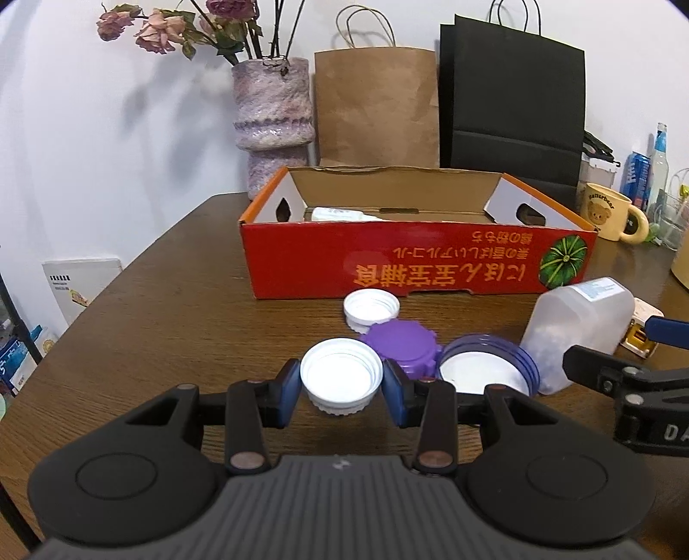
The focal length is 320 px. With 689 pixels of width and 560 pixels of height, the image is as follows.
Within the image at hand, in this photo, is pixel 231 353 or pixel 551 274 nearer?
pixel 231 353

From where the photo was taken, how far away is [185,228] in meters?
0.438

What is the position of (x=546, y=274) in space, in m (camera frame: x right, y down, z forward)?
(0.193, -0.012, 0.260)

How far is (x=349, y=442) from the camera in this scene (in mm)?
159

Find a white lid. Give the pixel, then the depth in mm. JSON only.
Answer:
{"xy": [340, 374], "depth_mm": 141}

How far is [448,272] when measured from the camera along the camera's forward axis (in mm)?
259

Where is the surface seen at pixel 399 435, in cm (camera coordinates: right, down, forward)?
(3.1, 8.1, 16.2)

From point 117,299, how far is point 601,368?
397mm

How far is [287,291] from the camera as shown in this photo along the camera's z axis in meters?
0.269

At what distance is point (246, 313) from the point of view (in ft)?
0.849

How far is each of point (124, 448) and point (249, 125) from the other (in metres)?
0.483

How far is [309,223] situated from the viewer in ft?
0.768

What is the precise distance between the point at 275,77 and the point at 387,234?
0.339 meters

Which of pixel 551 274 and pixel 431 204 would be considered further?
pixel 431 204

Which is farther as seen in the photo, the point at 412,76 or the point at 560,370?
the point at 412,76

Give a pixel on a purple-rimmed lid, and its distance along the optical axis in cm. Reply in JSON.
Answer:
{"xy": [486, 370], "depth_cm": 19.2}

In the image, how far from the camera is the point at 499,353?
0.662ft

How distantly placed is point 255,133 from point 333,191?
0.153 meters

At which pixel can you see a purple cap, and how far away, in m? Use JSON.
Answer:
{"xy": [402, 346], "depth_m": 0.197}

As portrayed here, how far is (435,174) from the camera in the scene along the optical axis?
0.432 metres
